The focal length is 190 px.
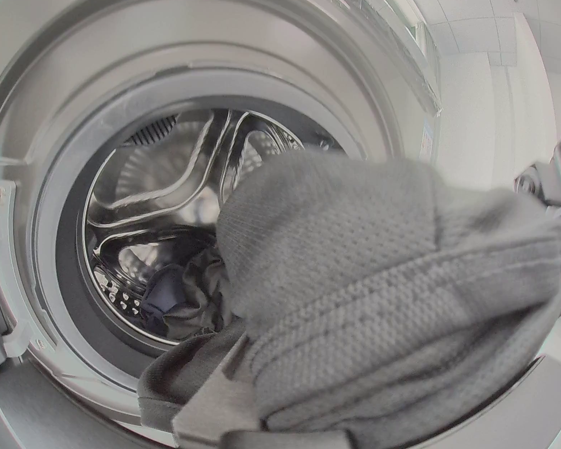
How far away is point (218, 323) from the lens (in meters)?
0.267

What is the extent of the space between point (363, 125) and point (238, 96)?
0.125m

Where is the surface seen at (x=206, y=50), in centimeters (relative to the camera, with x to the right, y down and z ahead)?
(-4.4, -10.1, 7.8)

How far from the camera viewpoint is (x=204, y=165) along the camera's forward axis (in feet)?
1.142

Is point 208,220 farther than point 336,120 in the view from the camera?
Yes

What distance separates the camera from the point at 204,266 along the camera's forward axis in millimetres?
305

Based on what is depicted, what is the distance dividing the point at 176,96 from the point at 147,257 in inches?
15.55

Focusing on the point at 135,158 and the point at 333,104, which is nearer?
the point at 333,104

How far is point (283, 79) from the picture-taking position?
0.339 feet

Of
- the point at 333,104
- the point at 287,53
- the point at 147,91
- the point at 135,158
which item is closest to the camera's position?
the point at 147,91

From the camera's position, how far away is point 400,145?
0.193m

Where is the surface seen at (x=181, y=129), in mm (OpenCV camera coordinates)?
(-199, -187, 320)

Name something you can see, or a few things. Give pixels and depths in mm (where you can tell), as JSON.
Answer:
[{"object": "garment", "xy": [385, 283]}, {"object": "steel drum", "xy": [155, 182], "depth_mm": 312}]

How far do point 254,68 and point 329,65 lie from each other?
0.071 meters

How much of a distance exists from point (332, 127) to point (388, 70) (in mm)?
117

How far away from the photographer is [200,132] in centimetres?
33.8

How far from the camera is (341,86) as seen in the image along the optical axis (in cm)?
13.2

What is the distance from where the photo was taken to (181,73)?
0.074 metres
